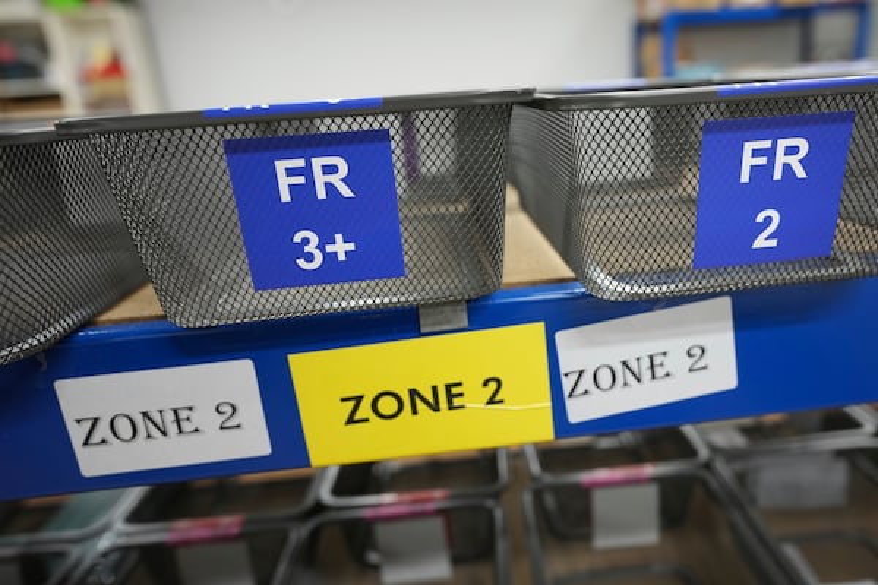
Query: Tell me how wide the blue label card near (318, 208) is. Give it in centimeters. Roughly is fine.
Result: 9cm
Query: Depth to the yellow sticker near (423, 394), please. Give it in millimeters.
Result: 409mm
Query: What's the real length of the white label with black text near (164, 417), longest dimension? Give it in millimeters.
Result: 116mm
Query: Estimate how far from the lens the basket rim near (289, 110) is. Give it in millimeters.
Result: 313mm
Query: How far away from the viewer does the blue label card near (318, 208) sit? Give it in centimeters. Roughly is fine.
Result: 34cm
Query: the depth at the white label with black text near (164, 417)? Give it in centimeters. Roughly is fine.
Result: 40cm
